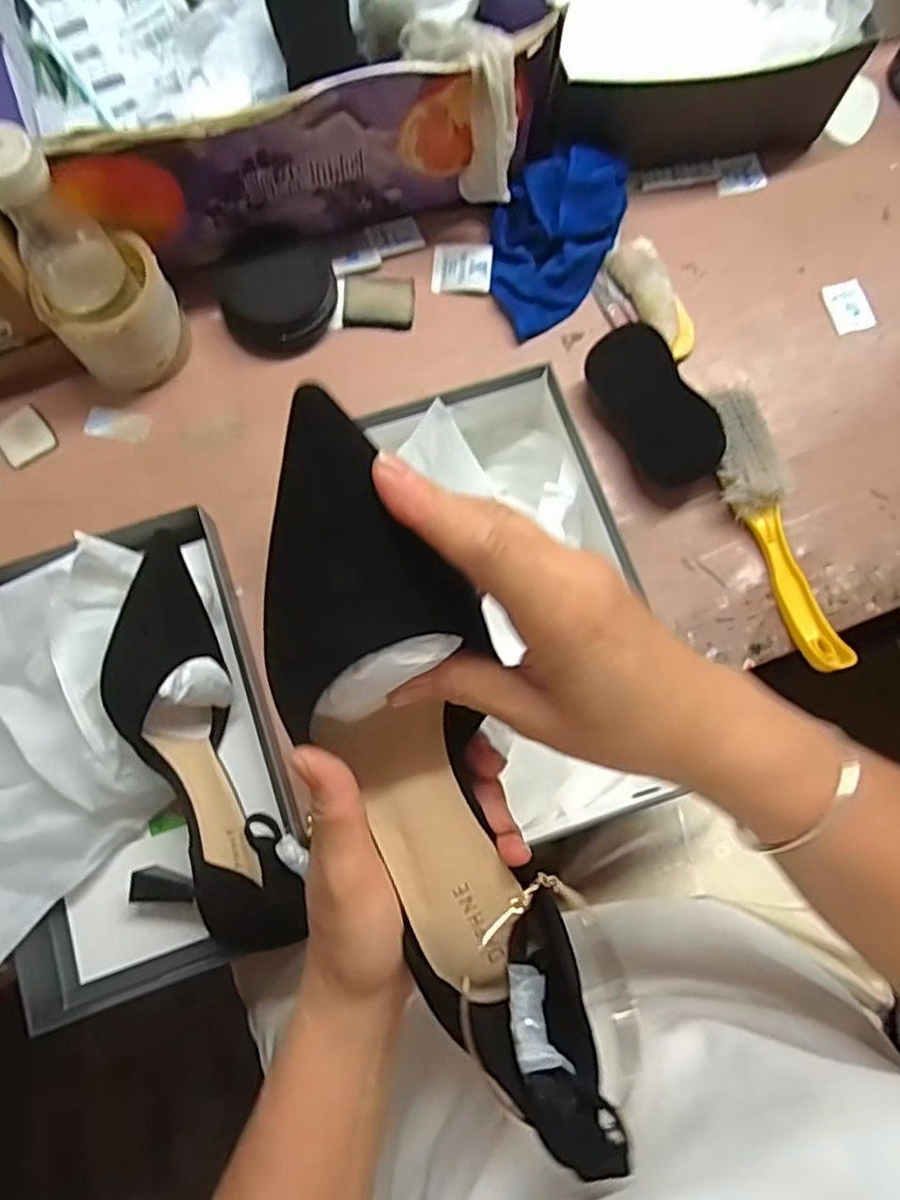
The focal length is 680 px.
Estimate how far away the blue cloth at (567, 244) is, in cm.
56.4
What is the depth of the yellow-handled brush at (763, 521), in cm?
52.1
